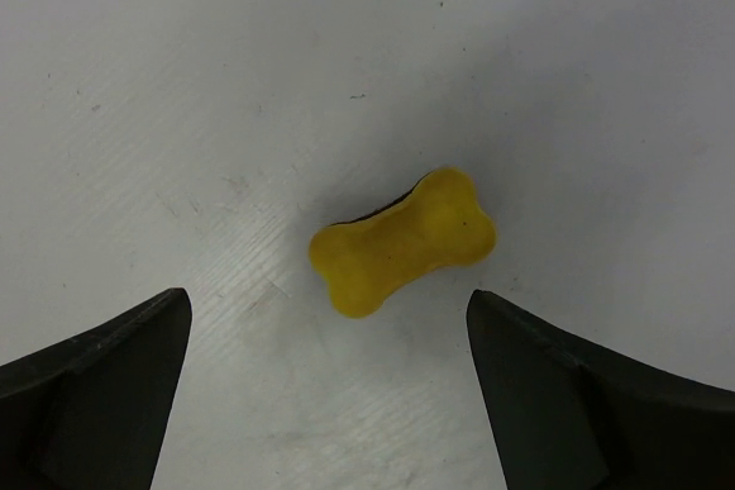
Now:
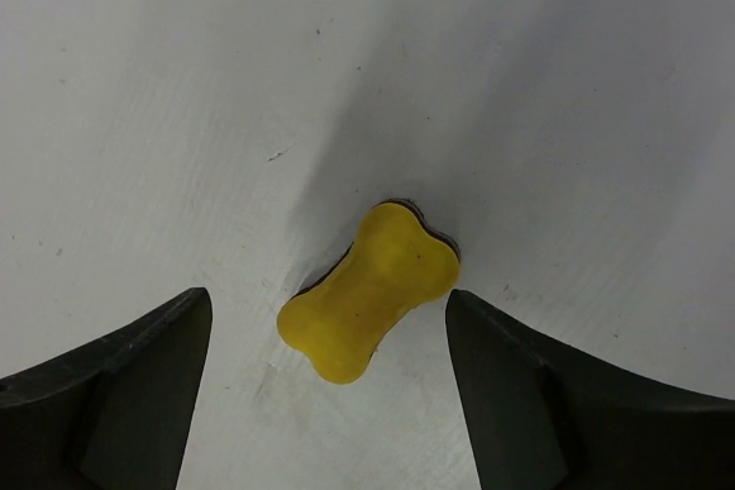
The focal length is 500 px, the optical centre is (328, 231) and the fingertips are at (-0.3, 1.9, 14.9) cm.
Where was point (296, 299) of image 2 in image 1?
[336, 227]
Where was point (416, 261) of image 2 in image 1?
[461, 227]
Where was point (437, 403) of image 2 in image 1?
[417, 363]
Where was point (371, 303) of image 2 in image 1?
[407, 251]
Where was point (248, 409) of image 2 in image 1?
[232, 322]
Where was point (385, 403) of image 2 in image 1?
[371, 350]
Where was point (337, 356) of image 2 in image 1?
[355, 290]
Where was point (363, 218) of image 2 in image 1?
[426, 175]
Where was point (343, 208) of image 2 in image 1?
[403, 163]
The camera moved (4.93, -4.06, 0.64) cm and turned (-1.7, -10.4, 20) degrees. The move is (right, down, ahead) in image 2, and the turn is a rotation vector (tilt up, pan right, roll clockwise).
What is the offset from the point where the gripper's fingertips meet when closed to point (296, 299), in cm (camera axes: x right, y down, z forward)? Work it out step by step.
In image 1: (336, 227)
Lens distortion: small
Corrected for the turn = (336, 227) rotated by (1.7, 10.4, -20) degrees = (422, 194)
Shift in x = 422 - 296 = 126 px
Pixels from centre = 422 - 328 = 94 px
Depth = (focal length * move right - pixels from centre * move ahead) / shift = (500 * 4.93 - 94 * 0.64) / 126 = (2465 - 60.16) / 126 = 2404.84 / 126 = 19.1 cm
Right of the camera = (x - centre x) * depth / focal length = (296 - 328) * 19.1 / 500 = -1.2 cm
Down from the camera = (y - centre y) * depth / focal length = (299 - 231) * 19.1 / 500 = 2.6 cm
From the fingertips = (right, down, depth) - fingertips = (-1.2, 2.6, 19.1) - (-0.3, 1.9, 14.9) = (-0.9, 0.7, 4.2) cm
Between the fingers? no
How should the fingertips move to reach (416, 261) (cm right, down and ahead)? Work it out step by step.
In image 1: (461, 227)
Lens distortion: small
Corrected for the turn = (461, 227) rotated by (1.7, 10.4, -20) degrees = (550, 147)
Shift in x = 550 - 416 = 134 px
Pixels from centre = 550 - 328 = 222 px
Depth = (focal length * move right - pixels from centre * move ahead) / shift = (500 * 4.93 - 222 * 0.64) / 134 = (2465 - 142.08) / 134 = 2322.92 / 134 = 17.3 cm
Right of the camera = (x - centre x) * depth / focal length = (416 - 328) * 17.3 / 500 = 3.0 cm
Down from the camera = (y - centre y) * depth / focal length = (261 - 231) * 17.3 / 500 = 1.0 cm
From the fingertips = (right, down, depth) - fingertips = (3.0, 1.0, 17.3) - (-0.3, 1.9, 14.9) = (3.3, -0.9, 2.4) cm
Between the fingers? no
